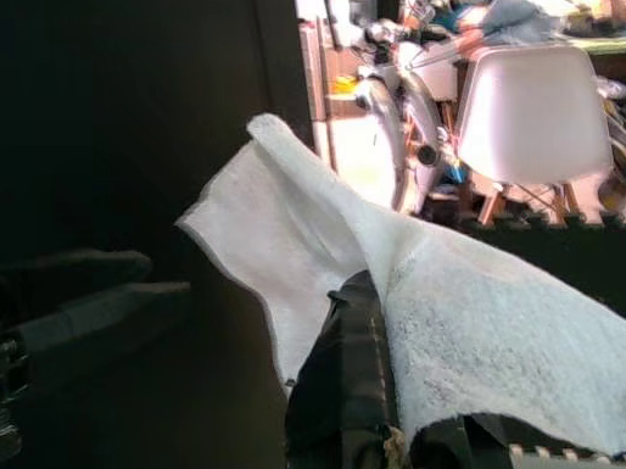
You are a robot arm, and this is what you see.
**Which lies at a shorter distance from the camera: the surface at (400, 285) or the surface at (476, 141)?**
The surface at (400, 285)

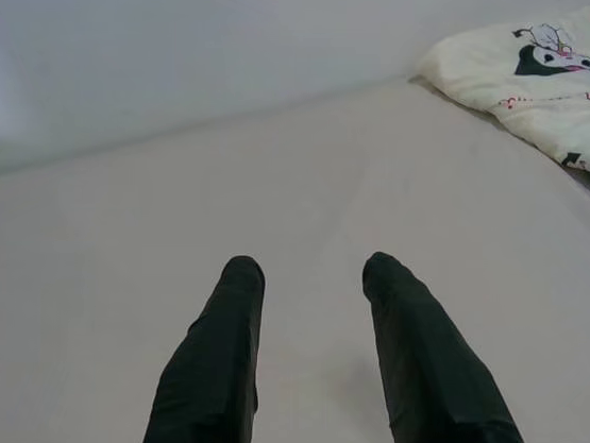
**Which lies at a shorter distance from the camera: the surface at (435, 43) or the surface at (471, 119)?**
The surface at (471, 119)

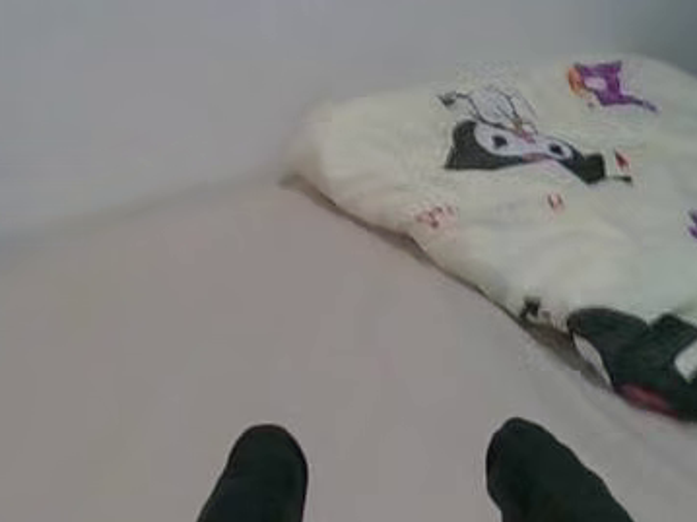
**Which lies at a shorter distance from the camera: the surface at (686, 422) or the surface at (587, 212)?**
The surface at (686, 422)

